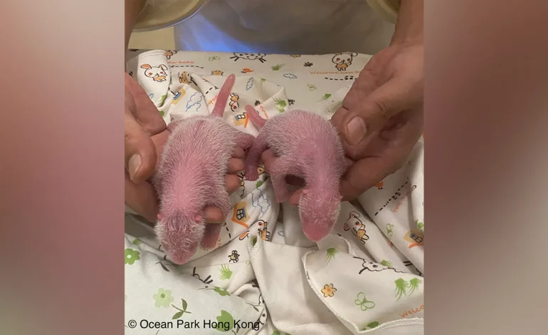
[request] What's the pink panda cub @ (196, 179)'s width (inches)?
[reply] 2.5 in
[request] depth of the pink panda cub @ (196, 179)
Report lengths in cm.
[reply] 44.8 cm
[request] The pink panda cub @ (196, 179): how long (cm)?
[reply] 17.5 cm
